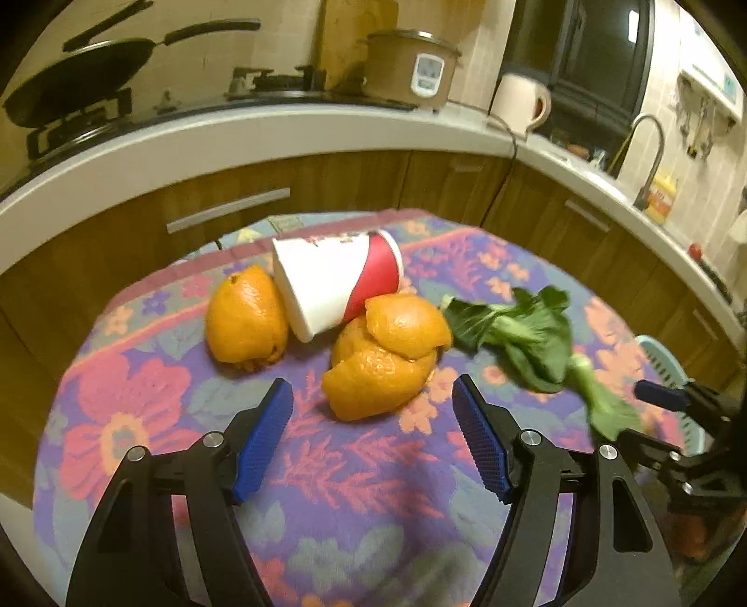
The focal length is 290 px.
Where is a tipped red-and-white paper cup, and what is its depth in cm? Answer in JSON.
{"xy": [336, 280], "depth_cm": 16.2}
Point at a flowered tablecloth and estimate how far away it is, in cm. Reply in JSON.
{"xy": [140, 420], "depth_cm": 11.8}
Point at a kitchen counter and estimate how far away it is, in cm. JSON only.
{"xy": [280, 136], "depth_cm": 24.1}
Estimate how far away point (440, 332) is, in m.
0.160
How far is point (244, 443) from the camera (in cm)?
7.3
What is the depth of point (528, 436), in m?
0.072
